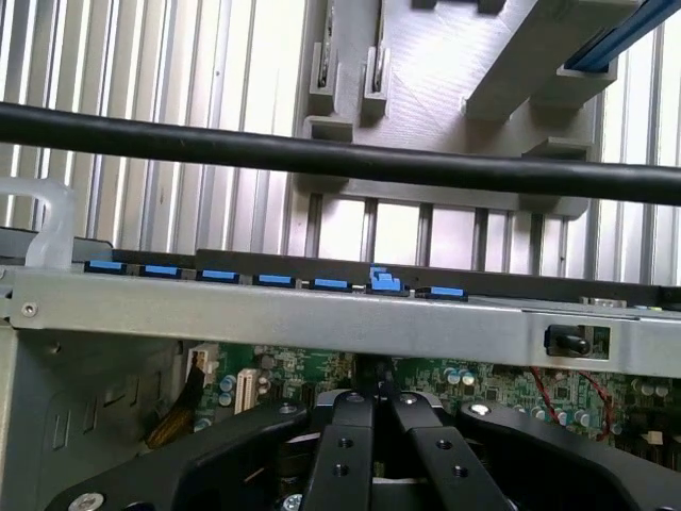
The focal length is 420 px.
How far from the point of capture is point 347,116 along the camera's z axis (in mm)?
294

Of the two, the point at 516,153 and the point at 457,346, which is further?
the point at 516,153

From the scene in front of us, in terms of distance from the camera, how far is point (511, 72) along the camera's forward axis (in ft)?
0.771

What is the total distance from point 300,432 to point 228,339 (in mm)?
37

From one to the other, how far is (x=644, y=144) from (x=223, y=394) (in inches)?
13.52

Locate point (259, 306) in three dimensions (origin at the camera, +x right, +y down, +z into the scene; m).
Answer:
(-0.024, 0.014, 0.125)

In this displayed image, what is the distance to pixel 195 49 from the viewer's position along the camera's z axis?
0.305 m

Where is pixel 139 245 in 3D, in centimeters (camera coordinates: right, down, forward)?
(-14.2, -1.1, 29.6)

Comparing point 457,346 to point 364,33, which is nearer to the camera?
point 457,346

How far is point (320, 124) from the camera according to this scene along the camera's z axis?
0.258m

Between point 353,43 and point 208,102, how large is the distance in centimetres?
11.3

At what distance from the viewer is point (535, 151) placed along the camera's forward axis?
0.274m

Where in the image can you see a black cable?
(341, 160)

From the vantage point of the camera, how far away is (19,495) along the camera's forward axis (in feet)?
0.452

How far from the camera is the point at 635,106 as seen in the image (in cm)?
30.3

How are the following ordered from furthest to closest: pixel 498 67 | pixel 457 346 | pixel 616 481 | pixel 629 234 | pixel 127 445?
pixel 629 234 > pixel 498 67 > pixel 127 445 > pixel 457 346 > pixel 616 481

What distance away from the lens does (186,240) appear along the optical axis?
0.297m
